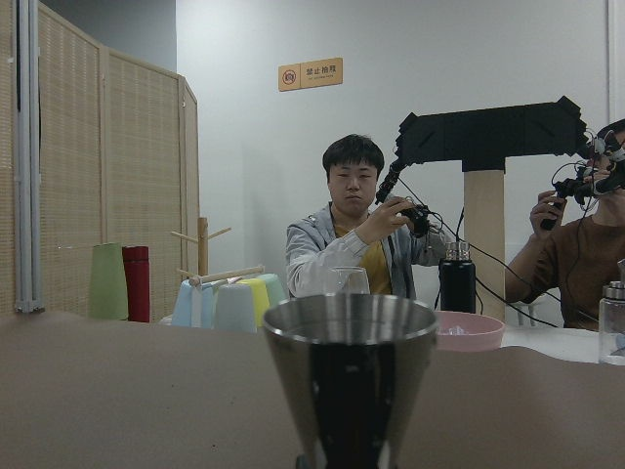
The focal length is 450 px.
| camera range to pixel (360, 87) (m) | 2.6 |
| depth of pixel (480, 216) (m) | 1.1 |
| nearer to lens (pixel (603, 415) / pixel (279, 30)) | pixel (603, 415) |
